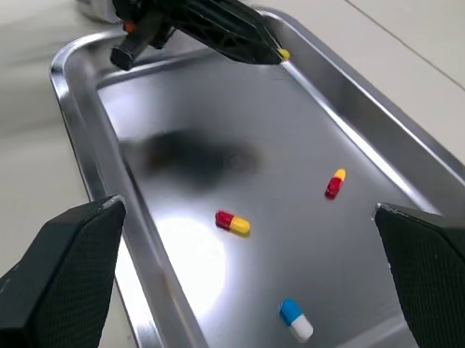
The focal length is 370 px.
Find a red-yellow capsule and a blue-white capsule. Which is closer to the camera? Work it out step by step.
Red-yellow capsule: at (228, 221), depth ≈ 21.2 cm
Blue-white capsule: at (290, 312), depth ≈ 18.2 cm
Depths: 18.2 < 21.2
Closer: blue-white capsule
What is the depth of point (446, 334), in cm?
7.2
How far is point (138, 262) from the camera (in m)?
0.18
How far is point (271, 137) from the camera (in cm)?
26.2
